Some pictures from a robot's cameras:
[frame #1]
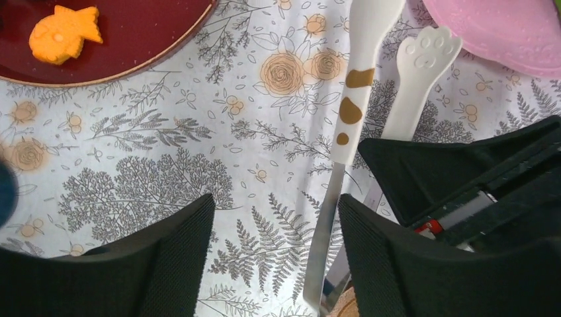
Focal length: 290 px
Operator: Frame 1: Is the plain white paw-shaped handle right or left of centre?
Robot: Right
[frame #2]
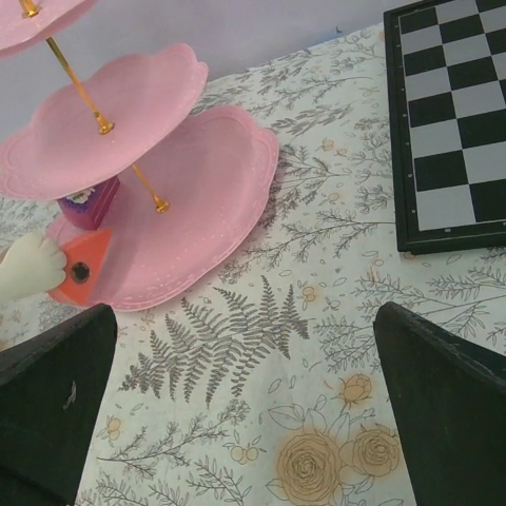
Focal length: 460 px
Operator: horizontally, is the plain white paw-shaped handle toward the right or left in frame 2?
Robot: Left
